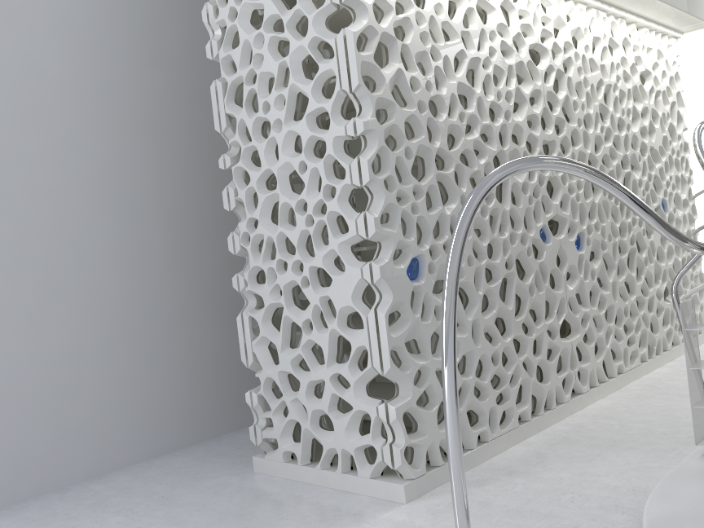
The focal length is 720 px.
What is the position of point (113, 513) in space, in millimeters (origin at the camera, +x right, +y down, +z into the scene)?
(-1373, 1438, 4176)

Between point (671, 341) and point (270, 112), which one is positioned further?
point (671, 341)

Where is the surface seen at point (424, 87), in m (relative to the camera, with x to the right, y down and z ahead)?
(0.42, -1.02, 4.18)

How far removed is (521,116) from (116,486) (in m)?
3.68

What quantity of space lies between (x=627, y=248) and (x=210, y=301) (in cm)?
350

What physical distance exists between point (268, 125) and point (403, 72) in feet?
3.90

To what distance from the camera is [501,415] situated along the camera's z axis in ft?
14.9

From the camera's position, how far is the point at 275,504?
403cm

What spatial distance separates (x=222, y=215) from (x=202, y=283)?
0.60m

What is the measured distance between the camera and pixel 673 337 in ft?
22.4

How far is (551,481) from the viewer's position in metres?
3.91

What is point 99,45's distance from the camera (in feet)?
16.9

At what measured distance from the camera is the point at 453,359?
275 centimetres

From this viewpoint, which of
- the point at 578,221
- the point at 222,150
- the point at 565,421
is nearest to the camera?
the point at 565,421

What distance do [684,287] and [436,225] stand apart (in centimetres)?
400

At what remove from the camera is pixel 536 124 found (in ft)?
17.0

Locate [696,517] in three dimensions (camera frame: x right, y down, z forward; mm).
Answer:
(1375, 1010, 2921)

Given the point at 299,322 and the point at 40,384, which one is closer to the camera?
the point at 299,322

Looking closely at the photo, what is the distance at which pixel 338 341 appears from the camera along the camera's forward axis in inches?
166

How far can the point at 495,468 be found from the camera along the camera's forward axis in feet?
13.9

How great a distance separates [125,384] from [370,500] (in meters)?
2.15

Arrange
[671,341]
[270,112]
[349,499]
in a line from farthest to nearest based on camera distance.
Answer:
[671,341] > [270,112] > [349,499]

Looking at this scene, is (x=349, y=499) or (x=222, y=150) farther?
(x=222, y=150)
